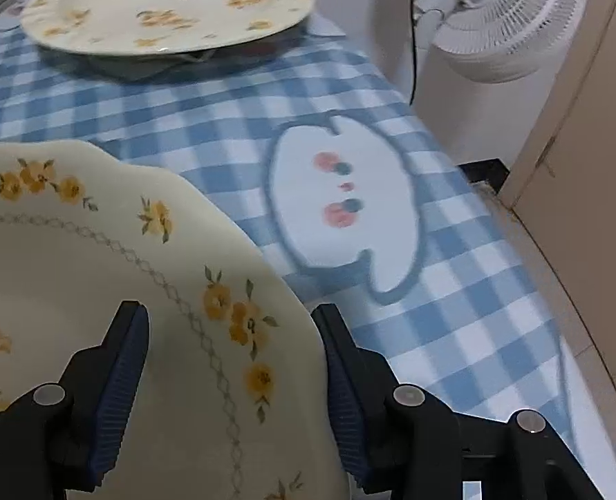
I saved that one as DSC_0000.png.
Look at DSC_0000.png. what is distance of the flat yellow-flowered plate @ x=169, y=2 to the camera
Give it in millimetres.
277

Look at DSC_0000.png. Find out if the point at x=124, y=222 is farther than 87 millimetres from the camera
Yes.

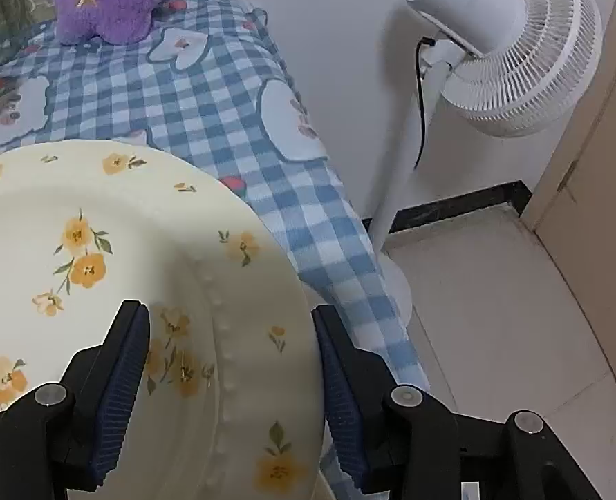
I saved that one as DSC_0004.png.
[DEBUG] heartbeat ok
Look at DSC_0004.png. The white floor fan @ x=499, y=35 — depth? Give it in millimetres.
457

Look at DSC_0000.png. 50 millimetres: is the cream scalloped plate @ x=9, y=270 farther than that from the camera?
Yes.

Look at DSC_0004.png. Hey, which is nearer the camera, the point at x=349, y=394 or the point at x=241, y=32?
point at x=349, y=394

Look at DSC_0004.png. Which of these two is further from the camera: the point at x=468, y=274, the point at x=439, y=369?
point at x=468, y=274

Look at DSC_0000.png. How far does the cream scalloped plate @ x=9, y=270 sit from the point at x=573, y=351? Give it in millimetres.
1236

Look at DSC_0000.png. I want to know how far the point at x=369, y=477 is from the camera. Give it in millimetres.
73

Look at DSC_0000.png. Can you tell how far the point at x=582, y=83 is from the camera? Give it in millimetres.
855

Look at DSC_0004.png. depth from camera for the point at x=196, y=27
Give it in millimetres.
407

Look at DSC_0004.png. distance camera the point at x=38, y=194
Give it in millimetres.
144

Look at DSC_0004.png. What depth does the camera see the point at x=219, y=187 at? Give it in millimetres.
140

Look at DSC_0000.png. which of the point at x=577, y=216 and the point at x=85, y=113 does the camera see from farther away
point at x=577, y=216

